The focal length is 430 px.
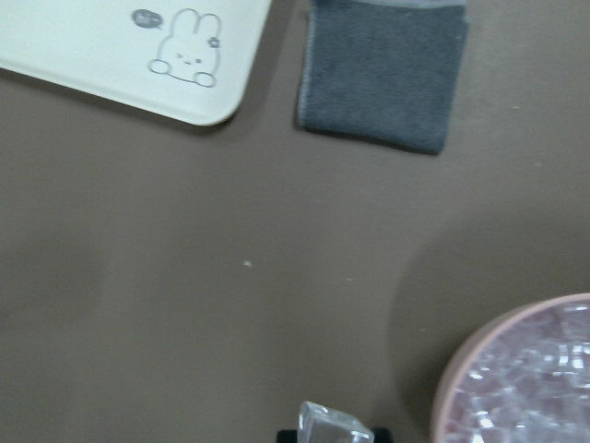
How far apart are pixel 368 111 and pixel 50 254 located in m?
0.293

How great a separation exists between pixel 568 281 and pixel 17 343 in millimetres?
453

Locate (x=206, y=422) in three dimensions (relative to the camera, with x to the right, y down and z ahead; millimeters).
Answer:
(-72, 162, 342)

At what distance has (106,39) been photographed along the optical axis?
1.225 feet

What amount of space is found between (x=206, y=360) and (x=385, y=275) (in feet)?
0.528

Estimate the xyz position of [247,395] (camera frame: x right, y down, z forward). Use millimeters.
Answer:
(-39, 140, 342)

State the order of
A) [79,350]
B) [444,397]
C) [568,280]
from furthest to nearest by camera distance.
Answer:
1. [79,350]
2. [568,280]
3. [444,397]

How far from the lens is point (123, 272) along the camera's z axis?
0.357 m

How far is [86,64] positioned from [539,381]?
16.95 inches

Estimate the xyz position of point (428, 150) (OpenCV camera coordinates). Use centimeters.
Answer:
(10.8, -5.6, 34.7)

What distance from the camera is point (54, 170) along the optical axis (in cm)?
36.9

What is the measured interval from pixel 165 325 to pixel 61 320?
9.0cm

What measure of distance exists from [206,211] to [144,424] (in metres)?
0.179

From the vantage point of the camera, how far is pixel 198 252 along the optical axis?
0.354 metres

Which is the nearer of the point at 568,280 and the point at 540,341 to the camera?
the point at 540,341

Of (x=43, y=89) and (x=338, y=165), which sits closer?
(x=338, y=165)

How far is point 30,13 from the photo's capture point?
381 mm

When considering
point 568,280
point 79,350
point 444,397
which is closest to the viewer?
point 444,397

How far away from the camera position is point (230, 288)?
35.0cm

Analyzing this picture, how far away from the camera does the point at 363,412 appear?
1.096 ft

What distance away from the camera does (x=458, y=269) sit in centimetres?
33.9

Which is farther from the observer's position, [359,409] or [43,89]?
[43,89]

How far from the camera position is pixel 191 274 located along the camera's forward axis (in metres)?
0.353
